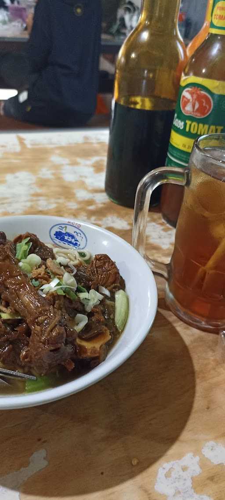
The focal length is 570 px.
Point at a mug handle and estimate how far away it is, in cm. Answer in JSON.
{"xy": [144, 208], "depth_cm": 42.3}
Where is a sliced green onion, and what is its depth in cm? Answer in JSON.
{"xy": [121, 309], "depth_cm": 38.7}
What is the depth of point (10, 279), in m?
0.371
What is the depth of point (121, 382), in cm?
36.5
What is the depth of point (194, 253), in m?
0.396
